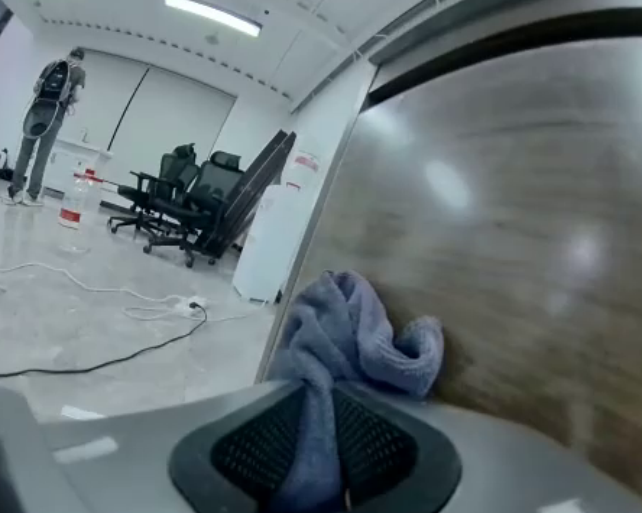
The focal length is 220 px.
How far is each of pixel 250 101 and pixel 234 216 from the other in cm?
216.3

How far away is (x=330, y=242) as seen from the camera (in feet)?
0.545

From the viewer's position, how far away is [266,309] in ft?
4.479

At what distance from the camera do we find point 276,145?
2.317 meters

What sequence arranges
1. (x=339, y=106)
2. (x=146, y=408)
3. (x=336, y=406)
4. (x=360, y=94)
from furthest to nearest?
1. (x=339, y=106)
2. (x=146, y=408)
3. (x=360, y=94)
4. (x=336, y=406)

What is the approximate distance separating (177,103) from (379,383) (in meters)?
4.149

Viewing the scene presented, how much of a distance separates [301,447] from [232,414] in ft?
0.166

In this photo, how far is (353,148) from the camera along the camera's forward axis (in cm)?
18.0

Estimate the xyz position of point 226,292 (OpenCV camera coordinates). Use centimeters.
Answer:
(-64.2, 23.8, 138.1)

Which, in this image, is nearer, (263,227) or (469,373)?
(469,373)

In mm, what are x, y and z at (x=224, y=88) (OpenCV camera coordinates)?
(-1490, -2641, 2807)

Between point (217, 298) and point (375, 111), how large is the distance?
1.313 m

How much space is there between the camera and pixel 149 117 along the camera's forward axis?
2504mm

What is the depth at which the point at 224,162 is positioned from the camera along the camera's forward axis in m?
1.974

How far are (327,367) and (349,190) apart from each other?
12.9 cm

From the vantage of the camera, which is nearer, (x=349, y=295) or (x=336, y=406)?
(x=336, y=406)

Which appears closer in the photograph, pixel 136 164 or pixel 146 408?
pixel 146 408

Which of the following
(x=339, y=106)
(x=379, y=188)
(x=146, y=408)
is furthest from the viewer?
(x=339, y=106)

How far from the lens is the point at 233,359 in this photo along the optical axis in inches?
29.08

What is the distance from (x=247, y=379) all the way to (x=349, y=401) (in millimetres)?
729

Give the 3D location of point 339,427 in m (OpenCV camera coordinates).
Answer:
(0.009, 0.082, 0.086)

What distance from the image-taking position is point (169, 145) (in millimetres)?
2720

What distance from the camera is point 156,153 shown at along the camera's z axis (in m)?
2.665
